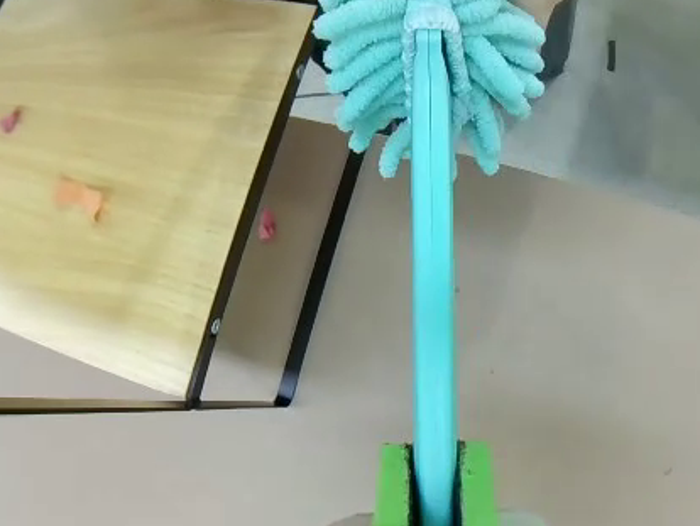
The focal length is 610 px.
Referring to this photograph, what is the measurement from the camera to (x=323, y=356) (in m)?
0.418

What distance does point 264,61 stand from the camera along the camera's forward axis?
28.9cm

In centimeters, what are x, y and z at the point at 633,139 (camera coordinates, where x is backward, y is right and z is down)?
(-129.9, 65.3, -29.6)

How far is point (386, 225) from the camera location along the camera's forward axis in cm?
42.9

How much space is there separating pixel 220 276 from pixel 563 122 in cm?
124.4

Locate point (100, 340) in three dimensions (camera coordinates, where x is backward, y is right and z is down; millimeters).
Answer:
(-273, -119, 35)

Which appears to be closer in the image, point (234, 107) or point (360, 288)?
point (234, 107)

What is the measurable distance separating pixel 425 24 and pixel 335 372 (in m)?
0.314

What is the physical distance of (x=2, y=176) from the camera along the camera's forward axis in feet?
1.002

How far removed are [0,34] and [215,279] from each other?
23.4 centimetres

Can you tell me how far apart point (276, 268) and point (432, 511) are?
32.0 centimetres

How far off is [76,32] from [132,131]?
8.6cm

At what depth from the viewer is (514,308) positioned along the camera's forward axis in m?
0.403

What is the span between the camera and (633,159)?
4.235 ft

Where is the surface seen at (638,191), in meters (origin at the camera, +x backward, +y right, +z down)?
(-1.274, 0.649, -0.169)

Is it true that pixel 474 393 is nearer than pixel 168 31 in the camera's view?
No

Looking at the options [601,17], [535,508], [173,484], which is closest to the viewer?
[535,508]

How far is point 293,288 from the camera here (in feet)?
1.415

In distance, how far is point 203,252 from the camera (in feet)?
0.895

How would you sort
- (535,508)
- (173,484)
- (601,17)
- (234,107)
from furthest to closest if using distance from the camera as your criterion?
(601,17) → (173,484) → (535,508) → (234,107)

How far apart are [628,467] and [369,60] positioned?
34.6 cm

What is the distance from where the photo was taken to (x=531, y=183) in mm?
417
